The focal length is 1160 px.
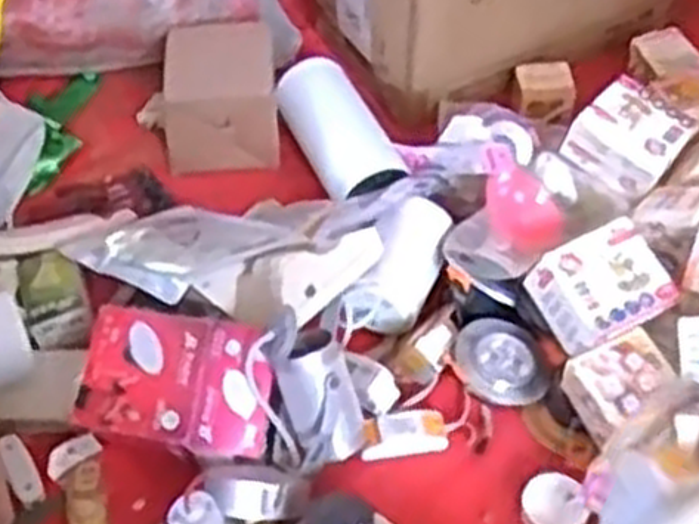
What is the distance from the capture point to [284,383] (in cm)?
90.4

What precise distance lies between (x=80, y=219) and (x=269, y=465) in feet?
1.090

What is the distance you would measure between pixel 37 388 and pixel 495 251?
0.405m

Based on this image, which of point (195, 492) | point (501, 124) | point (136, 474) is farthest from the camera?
point (501, 124)

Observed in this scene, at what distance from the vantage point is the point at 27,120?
1143mm

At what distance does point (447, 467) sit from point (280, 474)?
5.74 inches

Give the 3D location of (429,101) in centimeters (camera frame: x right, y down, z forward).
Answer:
(8.1, -16.4, 118.1)

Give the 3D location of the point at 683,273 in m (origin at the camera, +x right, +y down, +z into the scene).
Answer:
(0.267, 0.009, 0.954)

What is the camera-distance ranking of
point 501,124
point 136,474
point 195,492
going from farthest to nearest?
point 501,124 > point 136,474 > point 195,492

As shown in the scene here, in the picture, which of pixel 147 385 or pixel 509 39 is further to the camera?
pixel 509 39

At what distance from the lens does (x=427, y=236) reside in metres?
1.018

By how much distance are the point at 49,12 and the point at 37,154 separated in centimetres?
14.6

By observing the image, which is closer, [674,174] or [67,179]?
[674,174]

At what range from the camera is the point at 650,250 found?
93.3cm

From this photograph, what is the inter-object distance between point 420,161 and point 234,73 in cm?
21.3

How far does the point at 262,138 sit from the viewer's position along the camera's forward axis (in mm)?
1168

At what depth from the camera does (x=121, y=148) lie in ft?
3.944

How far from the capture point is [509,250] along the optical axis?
0.994 m

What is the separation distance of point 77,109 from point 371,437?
1.741 feet

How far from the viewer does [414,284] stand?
100.3 centimetres

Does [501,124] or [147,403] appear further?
[501,124]

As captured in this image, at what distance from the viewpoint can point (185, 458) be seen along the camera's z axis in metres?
0.915

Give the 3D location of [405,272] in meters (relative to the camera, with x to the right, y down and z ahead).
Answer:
(0.048, 0.009, 0.997)
